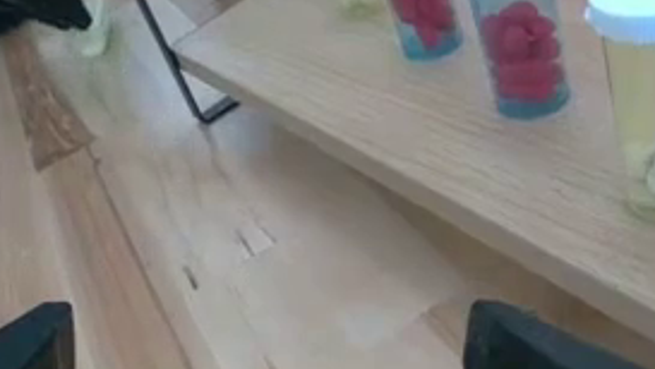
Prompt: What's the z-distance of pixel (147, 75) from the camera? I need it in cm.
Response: Roughly 49.0 cm.

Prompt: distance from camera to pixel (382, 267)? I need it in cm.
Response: Roughly 29.5 cm.

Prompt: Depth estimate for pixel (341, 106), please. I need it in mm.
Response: Roughly 303 mm.

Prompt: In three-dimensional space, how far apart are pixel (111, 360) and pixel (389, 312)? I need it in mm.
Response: Roughly 110 mm.

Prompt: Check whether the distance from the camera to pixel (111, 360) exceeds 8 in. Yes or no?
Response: Yes.

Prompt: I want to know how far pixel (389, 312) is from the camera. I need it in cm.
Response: Roughly 27.7 cm.

